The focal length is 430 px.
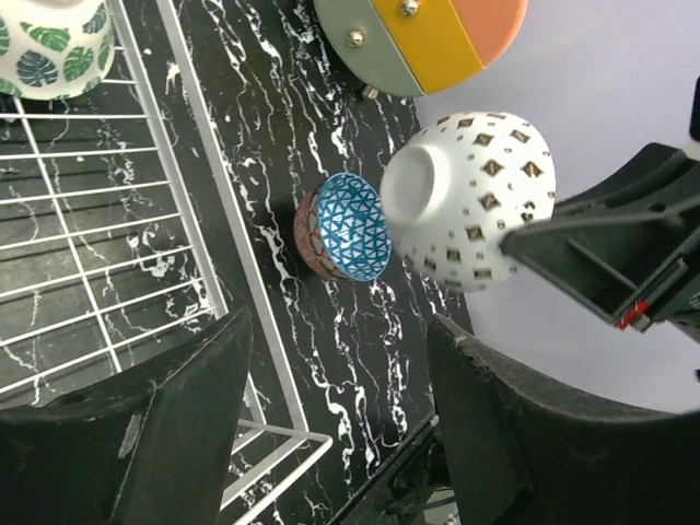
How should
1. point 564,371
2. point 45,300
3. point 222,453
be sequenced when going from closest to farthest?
point 222,453, point 45,300, point 564,371

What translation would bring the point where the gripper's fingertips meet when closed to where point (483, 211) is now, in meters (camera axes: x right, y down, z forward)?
(0.075, -0.047, 0.072)

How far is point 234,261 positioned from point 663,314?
0.340 m

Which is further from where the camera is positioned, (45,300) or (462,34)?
(462,34)

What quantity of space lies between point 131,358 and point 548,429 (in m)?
0.341

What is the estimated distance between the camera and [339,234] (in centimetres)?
50.0

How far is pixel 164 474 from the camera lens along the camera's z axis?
0.261 ft

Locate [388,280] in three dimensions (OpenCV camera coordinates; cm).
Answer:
(6.6, 2.1, 60.8)

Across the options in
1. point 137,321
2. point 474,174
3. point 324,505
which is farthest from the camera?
point 324,505

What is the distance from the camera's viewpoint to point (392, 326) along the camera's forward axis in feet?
1.967

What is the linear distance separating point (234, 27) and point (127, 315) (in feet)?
1.075

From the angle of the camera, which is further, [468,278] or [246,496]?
[246,496]

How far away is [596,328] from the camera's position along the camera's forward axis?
0.707 meters

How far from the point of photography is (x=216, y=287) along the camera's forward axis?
1.106 ft

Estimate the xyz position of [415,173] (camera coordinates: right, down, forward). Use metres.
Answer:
(0.040, -0.050, 0.233)

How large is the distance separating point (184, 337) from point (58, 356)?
0.096 m

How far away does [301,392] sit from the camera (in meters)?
0.460

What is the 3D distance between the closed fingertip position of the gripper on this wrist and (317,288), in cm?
35.3

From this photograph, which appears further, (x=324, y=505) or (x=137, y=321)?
(x=324, y=505)

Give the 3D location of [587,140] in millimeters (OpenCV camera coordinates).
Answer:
(373, -190, 645)

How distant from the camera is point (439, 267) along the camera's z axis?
0.793ft

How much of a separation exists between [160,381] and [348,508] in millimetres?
480

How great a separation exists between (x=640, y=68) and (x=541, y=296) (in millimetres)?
370

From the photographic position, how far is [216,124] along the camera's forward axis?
1.401 feet

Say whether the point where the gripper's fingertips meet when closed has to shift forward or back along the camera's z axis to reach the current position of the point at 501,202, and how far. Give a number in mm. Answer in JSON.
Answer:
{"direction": "forward", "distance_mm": 71}

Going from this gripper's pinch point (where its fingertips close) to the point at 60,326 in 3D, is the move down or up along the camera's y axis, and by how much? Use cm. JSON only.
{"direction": "down", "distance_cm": 2.3}

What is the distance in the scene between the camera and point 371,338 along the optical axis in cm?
56.2
